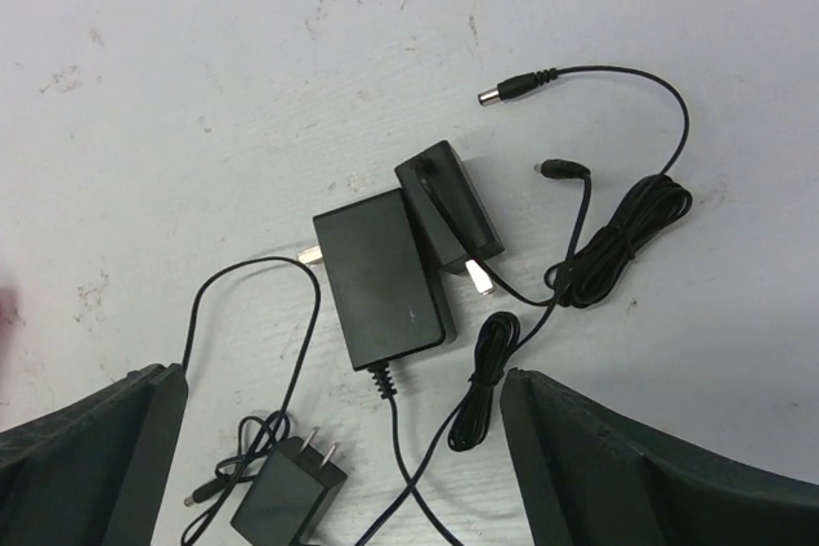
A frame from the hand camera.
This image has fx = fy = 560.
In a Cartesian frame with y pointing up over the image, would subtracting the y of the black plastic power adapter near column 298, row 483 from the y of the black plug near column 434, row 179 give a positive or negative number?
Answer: positive
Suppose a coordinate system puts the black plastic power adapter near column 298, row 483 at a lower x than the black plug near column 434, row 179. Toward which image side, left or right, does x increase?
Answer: right
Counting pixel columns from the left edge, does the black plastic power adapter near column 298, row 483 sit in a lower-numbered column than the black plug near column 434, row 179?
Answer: yes
